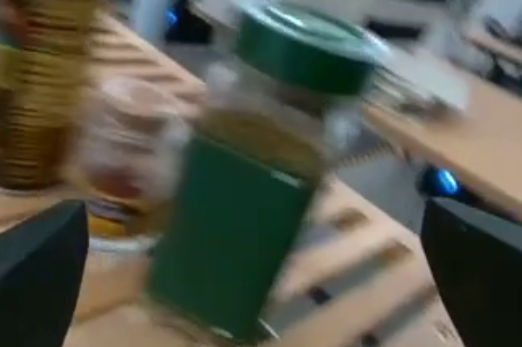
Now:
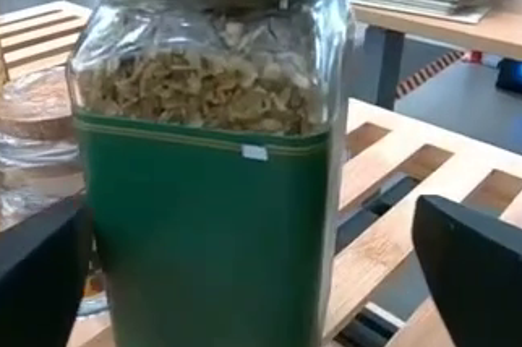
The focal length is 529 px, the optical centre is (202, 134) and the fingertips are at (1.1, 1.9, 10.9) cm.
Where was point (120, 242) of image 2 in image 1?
[184, 207]
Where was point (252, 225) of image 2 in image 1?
[261, 216]
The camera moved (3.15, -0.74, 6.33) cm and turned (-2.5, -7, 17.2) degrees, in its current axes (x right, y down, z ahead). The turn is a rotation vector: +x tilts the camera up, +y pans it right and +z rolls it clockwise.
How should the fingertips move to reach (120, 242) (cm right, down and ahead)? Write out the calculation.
In image 1: (184, 207)
Lens distortion: small
Corrected for the turn = (184, 207) rotated by (2.5, 7, -17.2) degrees = (267, 177)
Shift in x = 267 - 120 = 147 px
Pixels from centre = 267 - 202 = 65 px
Depth = (focal length * move right - pixels from centre * move ahead) / shift = (529 * 3.15 - 65 * 6.33) / 147 = (1666.35 - 411.45) / 147 = 1254.9 / 147 = 8.5 cm
Right of the camera = (x - centre x) * depth / focal length = (120 - 202) * 8.5 / 529 = -1.3 cm
Down from the camera = (y - centre y) * depth / focal length = (242 - 134) * 8.5 / 529 = 1.7 cm
From the fingertips = (right, down, depth) - fingertips = (-1.3, 1.7, 8.5) - (1.1, 1.9, 10.9) = (-2.4, -0.2, -2.4) cm
Would the fingertips close on that exact spot? maybe
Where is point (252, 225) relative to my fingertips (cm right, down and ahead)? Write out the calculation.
In image 1: (261, 216)
Lens distortion: small
Corrected for the turn = (261, 216) rotated by (2.5, 7, -17.2) degrees = (345, 163)
Shift in x = 345 - 252 = 93 px
Pixels from centre = 345 - 202 = 143 px
Depth = (focal length * move right - pixels from centre * move ahead) / shift = (529 * 3.15 - 143 * 6.33) / 93 = (1666.35 - 905.19) / 93 = 761.16 / 93 = 8.2 cm
Right of the camera = (x - centre x) * depth / focal length = (252 - 202) * 8.2 / 529 = 0.8 cm
Down from the camera = (y - centre y) * depth / focal length = (225 - 134) * 8.2 / 529 = 1.4 cm
From the fingertips = (right, down, depth) - fingertips = (0.8, 1.4, 8.2) - (1.1, 1.9, 10.9) = (-0.3, -0.5, -2.7) cm
Would the fingertips close on that exact spot? maybe
